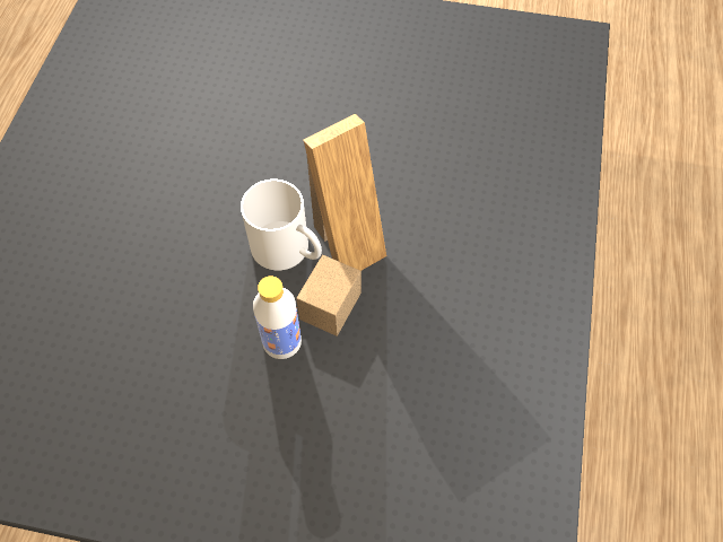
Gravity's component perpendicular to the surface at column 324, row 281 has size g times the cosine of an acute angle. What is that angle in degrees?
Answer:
0
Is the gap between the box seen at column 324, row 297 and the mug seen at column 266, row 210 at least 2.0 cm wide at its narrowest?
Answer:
no
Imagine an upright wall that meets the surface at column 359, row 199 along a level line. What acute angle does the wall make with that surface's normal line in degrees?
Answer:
76
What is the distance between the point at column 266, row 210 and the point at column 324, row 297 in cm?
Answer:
18.4
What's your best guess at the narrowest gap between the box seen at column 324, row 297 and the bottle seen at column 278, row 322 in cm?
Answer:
1.3
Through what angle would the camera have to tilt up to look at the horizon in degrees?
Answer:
60
